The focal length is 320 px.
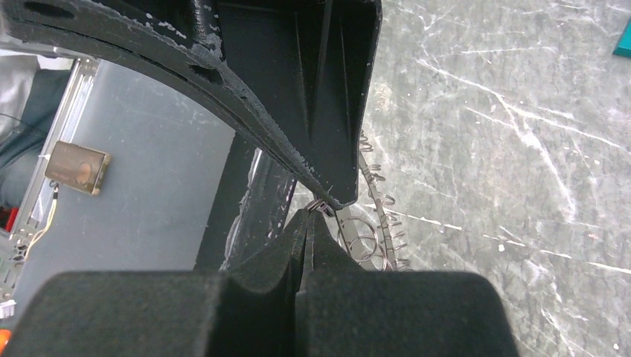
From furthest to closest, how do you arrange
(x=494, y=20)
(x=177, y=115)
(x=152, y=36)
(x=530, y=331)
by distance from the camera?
(x=177, y=115)
(x=494, y=20)
(x=530, y=331)
(x=152, y=36)

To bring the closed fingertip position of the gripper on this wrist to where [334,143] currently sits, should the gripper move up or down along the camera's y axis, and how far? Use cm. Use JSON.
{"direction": "up", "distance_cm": 3.2}

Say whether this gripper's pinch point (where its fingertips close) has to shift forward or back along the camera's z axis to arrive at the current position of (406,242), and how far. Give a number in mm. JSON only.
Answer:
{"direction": "forward", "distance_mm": 227}

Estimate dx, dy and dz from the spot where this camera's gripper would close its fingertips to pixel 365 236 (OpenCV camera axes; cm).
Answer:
(5.9, 5.2, 23.9)

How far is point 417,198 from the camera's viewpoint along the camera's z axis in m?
0.382

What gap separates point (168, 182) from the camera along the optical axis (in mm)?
519

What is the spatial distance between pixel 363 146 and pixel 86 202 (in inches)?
20.21

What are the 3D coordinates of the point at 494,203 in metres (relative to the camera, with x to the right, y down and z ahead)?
(0.190, 0.029, 0.352)

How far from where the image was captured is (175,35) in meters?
0.072

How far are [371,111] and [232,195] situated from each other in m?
0.229

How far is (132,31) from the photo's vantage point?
0.070 metres

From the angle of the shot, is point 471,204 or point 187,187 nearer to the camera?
point 471,204

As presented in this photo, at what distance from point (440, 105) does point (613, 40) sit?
0.608ft

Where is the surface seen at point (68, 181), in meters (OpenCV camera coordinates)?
(-0.467, 0.008, 0.591)

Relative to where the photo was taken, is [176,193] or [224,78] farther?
[176,193]

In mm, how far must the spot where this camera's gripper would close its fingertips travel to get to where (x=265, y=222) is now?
307

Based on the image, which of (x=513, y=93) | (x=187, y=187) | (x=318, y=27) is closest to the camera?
(x=318, y=27)

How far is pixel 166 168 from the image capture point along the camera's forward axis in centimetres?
52.7

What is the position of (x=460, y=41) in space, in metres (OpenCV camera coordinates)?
(0.174, -0.170, 0.402)

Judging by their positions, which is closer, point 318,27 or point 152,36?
point 152,36

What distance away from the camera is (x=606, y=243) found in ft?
1.019

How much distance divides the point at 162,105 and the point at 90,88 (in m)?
0.218

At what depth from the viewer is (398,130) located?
1.336ft

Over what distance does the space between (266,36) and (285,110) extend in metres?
0.023

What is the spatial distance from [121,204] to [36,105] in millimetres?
493

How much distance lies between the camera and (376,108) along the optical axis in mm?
423

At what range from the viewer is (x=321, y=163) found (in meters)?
0.123
